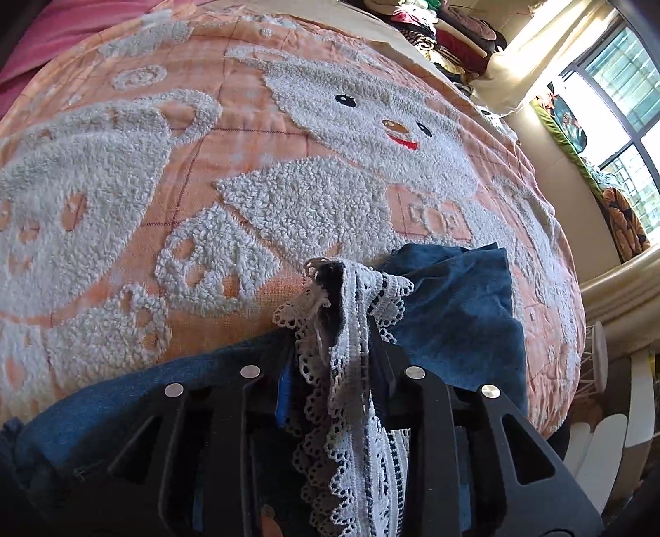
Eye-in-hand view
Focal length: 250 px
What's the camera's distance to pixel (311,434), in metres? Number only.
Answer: 0.085
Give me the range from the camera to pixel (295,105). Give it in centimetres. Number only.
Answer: 18.8
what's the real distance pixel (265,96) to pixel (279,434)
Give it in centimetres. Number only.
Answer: 23.6
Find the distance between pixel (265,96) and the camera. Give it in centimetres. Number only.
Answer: 18.0
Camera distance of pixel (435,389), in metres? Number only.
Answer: 0.064
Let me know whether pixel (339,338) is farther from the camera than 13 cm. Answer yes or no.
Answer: no
